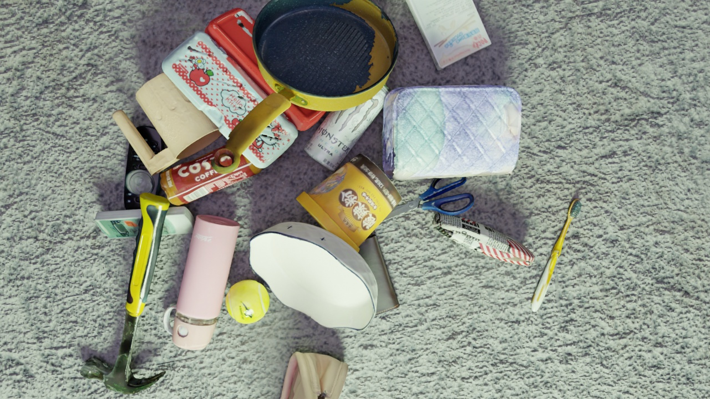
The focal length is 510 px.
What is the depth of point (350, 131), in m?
0.72
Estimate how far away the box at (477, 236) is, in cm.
77.2
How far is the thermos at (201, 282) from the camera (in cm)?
77.0
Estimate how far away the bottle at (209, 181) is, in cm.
75.3
